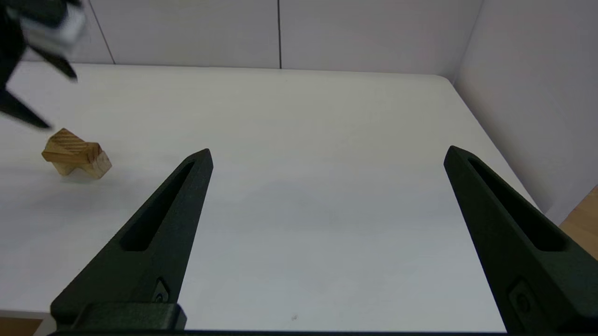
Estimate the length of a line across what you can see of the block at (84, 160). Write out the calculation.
Real span ≈ 8.3 cm
Edge pixels: (46, 144), (107, 171)
Span in the image = sqrt((107 - 46)^2 + (171 - 144)^2) = 67 px
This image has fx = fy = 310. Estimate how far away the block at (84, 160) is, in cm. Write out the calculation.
Distance = focal length * real span / span in the image = 310 * 8.3 / 67 = 38.4 cm
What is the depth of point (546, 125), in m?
0.403
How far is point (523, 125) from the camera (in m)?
0.445
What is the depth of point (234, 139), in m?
0.478
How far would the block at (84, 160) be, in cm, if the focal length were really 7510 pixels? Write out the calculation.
Distance = focal length * real span / span in the image = 7510 * 8.3 / 67 = 930.3 cm
